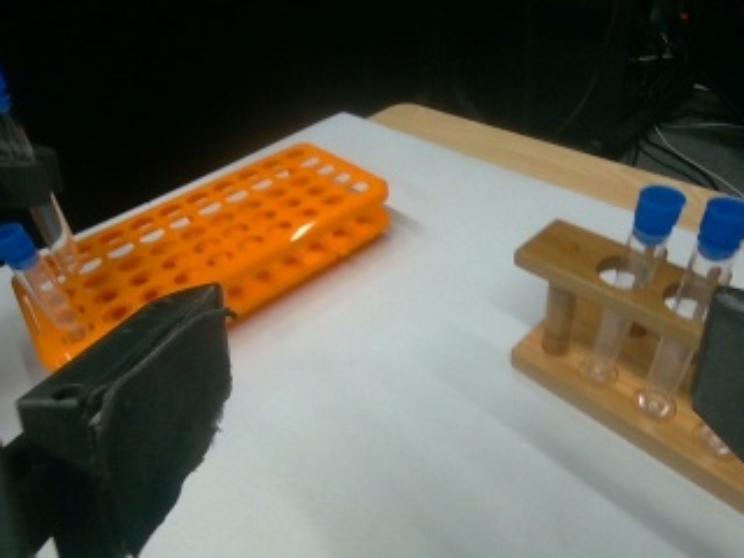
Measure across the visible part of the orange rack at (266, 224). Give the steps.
True span: about 24.1 cm
Edges: (31, 333), (381, 181)
Span in pixels = sqrt((381 - 31)^2 + (333 - 181)^2) = 382 px
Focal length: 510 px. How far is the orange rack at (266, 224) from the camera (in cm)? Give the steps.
Depth = focal length * true span / span in pixels = 510 * 24.1 / 382 = 32.2 cm
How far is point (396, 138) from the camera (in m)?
0.544
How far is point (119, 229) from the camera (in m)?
0.368
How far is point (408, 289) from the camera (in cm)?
35.6
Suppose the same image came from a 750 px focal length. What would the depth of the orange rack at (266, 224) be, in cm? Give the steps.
Depth = focal length * true span / span in pixels = 750 * 24.1 / 382 = 47.3 cm
